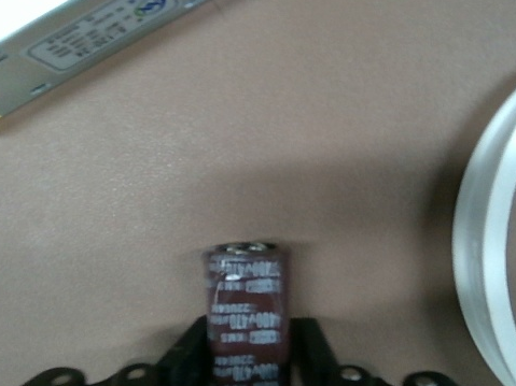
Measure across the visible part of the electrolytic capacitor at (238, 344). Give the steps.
Real span ≈ 2.5 cm
Endpoints: (211, 346), (289, 342)
Apparent span = √((289 - 211)² + (346 - 342)²) = 78 px
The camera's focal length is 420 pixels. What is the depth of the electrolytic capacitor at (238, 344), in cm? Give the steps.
Depth = focal length × real span / apparent span = 420 × 2.5 / 78 = 13.5 cm
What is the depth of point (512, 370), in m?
0.131
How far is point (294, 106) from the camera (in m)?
0.153
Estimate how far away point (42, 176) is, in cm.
15.3
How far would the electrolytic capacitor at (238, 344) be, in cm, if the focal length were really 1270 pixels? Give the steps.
Depth = focal length × real span / apparent span = 1270 × 2.5 / 78 = 40.7 cm
